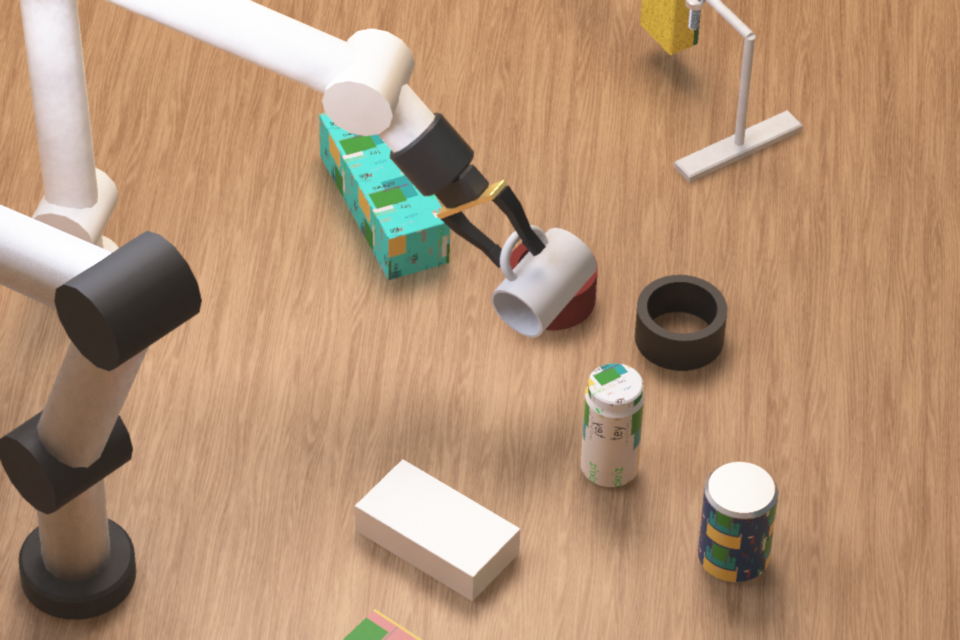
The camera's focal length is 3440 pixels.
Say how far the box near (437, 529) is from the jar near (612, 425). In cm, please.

About 21 cm

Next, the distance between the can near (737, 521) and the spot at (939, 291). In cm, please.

About 50 cm

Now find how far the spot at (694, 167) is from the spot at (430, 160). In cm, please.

About 51 cm

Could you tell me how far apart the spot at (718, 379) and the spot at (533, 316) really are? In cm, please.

About 24 cm

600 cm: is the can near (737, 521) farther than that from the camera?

Nope

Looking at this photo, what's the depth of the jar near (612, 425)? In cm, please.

About 350 cm

